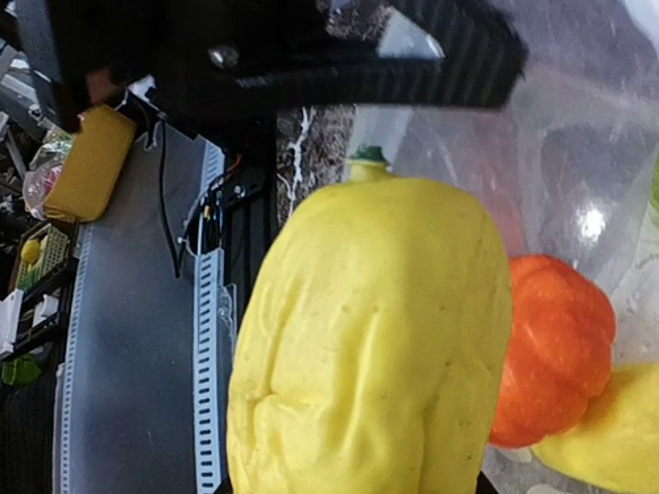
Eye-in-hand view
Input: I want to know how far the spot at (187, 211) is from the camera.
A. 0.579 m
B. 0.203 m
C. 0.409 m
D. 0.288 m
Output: A.
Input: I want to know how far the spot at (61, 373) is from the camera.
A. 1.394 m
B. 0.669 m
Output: B.
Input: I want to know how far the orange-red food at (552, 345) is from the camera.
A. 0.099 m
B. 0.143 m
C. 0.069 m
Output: B.
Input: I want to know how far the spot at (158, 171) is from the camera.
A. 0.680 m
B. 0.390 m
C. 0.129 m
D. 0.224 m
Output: A.
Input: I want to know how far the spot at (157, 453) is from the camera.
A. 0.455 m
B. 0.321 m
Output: A.
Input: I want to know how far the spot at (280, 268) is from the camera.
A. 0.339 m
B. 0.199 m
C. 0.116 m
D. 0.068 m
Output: D.
